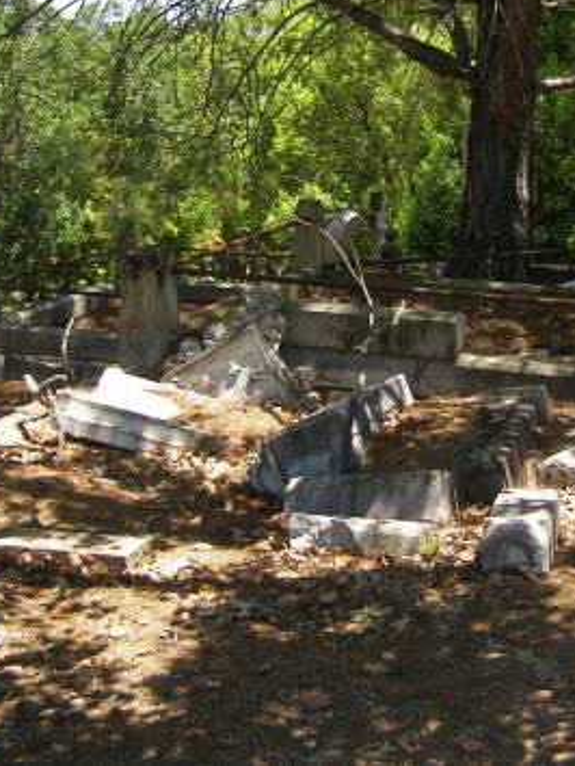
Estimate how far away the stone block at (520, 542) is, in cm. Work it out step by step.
Edges: (479, 544), (554, 544)
Real size ≈ 33.8 cm
Size in the image = 554 − 479 = 75 px
Focal length ≈ 1210 px
Distance from the camera = focal length × real size / size in the image = 1210 × 33.8 / 75 = 545.3 cm
